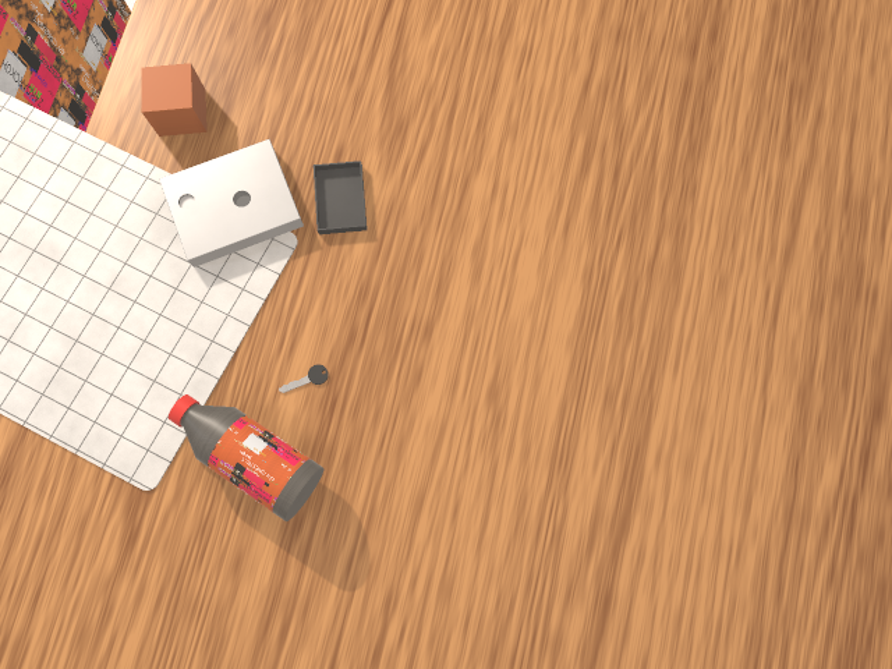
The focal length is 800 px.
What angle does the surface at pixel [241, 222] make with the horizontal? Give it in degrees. ~0 degrees
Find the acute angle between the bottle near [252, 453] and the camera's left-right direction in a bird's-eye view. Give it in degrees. ~33 degrees
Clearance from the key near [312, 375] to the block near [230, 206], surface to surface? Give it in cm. ~14.9cm
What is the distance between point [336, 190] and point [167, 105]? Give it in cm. ~19.6cm
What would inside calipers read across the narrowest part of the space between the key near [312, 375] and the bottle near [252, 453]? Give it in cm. ~4.4cm
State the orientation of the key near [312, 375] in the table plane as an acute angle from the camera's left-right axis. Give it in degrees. ~31 degrees
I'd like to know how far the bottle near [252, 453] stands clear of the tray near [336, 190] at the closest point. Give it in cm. ~20.7cm
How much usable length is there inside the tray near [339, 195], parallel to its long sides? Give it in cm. ~7.3cm
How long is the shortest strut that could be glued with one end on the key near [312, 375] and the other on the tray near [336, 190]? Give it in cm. ~14.4cm
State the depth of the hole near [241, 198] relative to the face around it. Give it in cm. ~1.3cm
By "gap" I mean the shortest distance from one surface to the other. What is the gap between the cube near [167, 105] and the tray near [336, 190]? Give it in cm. ~13.1cm
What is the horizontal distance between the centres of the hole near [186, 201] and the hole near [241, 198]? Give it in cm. ~5.8cm
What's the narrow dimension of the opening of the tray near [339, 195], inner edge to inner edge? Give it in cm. ~4.9cm
